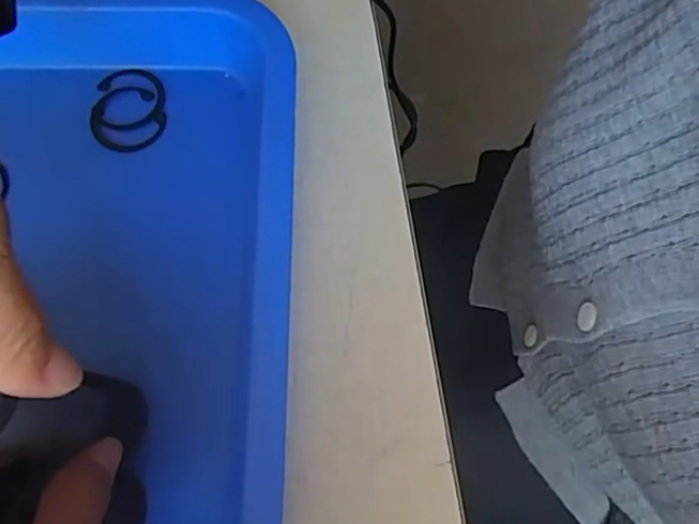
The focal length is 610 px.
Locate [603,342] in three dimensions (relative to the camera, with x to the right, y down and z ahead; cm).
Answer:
(9.7, 3.1, 23.4)

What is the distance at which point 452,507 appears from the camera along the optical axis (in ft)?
0.807

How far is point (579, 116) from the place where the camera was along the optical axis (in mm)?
230

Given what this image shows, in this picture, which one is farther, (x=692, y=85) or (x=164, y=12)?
(x=164, y=12)

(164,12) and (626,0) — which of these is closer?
(626,0)

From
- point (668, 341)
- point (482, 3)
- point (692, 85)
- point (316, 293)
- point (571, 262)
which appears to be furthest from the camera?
point (482, 3)

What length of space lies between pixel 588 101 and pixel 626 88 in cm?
2.0

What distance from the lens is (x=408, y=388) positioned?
263mm

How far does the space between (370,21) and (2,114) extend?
0.641ft

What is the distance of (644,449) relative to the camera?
0.723 feet

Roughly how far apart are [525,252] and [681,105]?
0.149 meters

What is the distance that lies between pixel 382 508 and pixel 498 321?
154 millimetres

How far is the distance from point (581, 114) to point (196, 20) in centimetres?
18.2

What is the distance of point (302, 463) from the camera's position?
0.250 meters

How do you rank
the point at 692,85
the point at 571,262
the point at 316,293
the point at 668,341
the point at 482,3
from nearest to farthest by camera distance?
the point at 692,85 < the point at 668,341 < the point at 571,262 < the point at 316,293 < the point at 482,3

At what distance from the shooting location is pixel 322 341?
0.271m

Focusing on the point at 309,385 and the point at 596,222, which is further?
the point at 309,385

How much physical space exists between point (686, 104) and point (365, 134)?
0.488ft

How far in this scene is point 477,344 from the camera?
0.377 meters

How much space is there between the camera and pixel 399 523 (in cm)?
24.3

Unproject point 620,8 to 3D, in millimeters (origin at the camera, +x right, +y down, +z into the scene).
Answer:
(95, -89, 215)

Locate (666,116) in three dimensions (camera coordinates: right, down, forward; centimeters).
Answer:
(10.3, -4.8, 20.0)

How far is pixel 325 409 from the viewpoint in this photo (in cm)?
25.9
